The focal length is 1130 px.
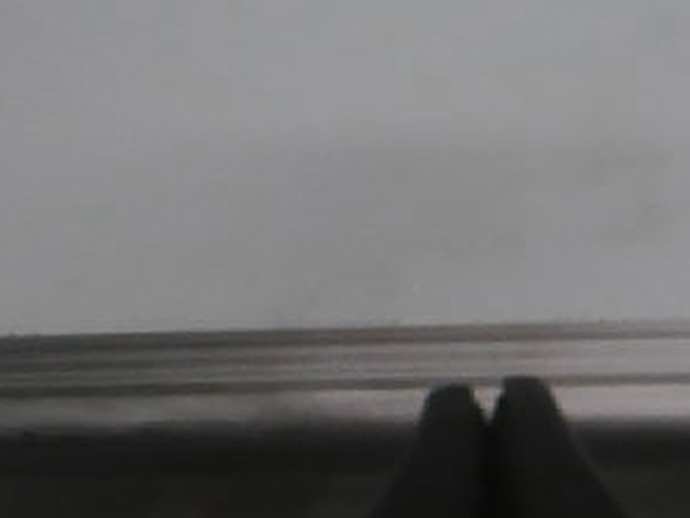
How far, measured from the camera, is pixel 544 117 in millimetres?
214

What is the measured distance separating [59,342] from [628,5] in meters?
0.127

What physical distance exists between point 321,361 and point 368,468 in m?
0.023

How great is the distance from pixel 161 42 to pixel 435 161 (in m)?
0.060

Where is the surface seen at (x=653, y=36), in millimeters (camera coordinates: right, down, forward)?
(59, -43, 210)

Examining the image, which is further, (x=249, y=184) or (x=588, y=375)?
(x=249, y=184)

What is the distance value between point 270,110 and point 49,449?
0.250ft

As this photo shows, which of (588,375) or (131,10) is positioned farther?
(131,10)

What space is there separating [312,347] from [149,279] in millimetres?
35

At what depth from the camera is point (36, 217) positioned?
0.235 metres

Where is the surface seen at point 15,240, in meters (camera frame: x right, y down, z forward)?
(-0.064, -0.004, 0.236)

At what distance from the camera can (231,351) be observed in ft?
0.730

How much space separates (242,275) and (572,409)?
0.224ft

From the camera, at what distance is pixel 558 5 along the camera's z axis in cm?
21.4

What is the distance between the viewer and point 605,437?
20.5cm

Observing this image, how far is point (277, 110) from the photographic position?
0.226 metres

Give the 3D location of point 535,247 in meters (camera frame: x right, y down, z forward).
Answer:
(0.036, -0.002, 0.213)

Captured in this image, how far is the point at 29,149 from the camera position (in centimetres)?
23.5

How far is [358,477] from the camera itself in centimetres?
22.6

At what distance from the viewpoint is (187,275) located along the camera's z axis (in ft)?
0.747
